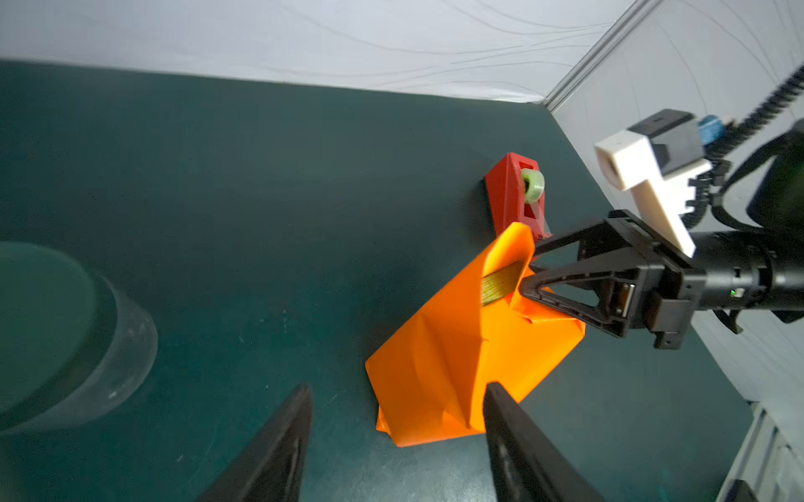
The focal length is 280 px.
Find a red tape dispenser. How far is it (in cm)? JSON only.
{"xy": [513, 195], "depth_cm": 42.0}
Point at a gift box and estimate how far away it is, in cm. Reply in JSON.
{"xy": [427, 360], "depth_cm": 18.5}
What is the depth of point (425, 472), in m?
0.267
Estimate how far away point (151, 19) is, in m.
0.285
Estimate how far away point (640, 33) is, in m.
0.576
